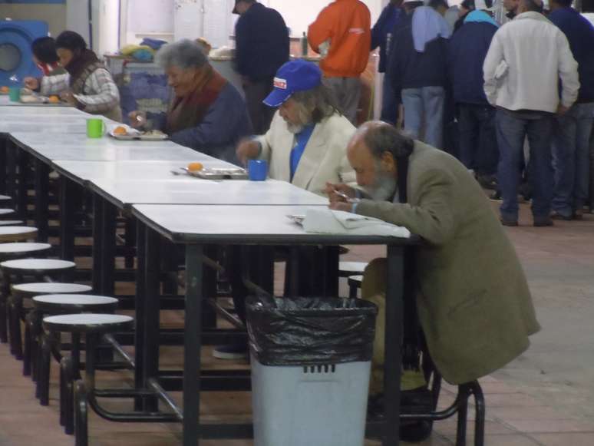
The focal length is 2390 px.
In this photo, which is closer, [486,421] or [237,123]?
[486,421]

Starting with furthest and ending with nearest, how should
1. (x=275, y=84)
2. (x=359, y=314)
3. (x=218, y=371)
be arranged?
(x=275, y=84) → (x=218, y=371) → (x=359, y=314)

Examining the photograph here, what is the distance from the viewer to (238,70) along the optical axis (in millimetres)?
22088

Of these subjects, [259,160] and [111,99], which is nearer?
[259,160]

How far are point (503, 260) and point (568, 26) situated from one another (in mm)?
10318

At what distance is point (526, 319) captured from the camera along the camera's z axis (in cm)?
778

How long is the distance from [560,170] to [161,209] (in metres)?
10.7

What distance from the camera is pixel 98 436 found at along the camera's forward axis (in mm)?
8151

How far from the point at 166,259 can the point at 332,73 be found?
32.3ft

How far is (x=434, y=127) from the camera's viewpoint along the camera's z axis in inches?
823

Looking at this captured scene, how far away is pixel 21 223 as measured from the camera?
11.8m

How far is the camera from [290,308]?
23.6ft

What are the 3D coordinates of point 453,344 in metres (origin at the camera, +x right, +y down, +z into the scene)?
(0.49, 0.38, 7.53)

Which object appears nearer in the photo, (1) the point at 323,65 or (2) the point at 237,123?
(2) the point at 237,123

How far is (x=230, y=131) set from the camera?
41.7ft

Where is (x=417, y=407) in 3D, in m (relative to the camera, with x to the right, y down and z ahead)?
(0.40, 0.61, 7.87)

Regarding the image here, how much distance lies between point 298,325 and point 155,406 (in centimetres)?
177

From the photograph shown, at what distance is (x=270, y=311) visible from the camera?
6.84 m

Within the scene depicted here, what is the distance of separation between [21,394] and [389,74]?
12.4 meters

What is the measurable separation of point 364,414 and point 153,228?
2.82 feet

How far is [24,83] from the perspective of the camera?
72.8 ft

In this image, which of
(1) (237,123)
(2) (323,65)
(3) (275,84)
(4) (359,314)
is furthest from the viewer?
(2) (323,65)

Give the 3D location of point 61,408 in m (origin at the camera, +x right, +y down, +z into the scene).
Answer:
(-0.83, 0.65, 8.44)
